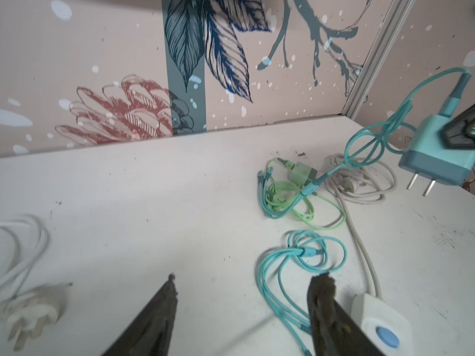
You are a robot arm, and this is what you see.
From the jaws, how far left or right is the plug at [432, 157] in centimeters? No need to be exact.

16 centimetres to the right

18 centimetres forward along the gripper axis — would that still leave it short of the plug at [432, 157]?

no

